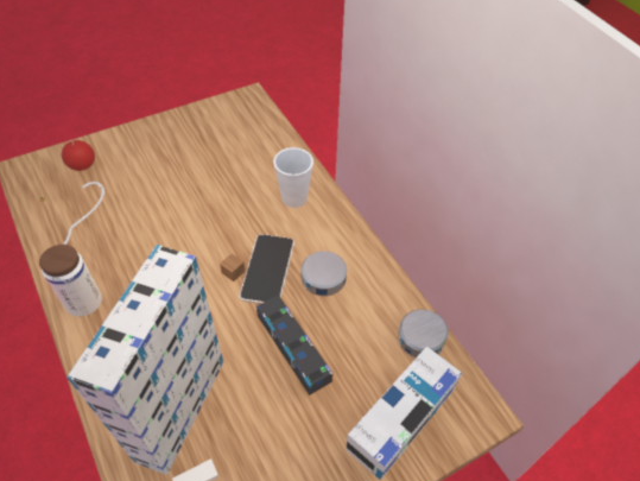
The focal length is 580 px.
In this image, is the jar located at [70, 279] over 200 cm away from the camera? Return a boolean. -> False
Could you check if the cube located at [232, 267] is closer to the camera than 200 cm? Return a boolean. -> True
nearer the camera? pixel [25, 185] or the box located at [295, 345] -> The box located at [295, 345].
How far is pixel [265, 48] from where the picture was taken? -> 284.1 cm.
Identify whichever of pixel [392, 460] and pixel [437, 71] lies farther from the camera. -> Pixel [437, 71].
Please tell me the depth of pixel [223, 299] as seen from the camera. -> 106.2 cm.
How far is pixel [240, 424] from me, looking through this camera? -> 91.8 cm.
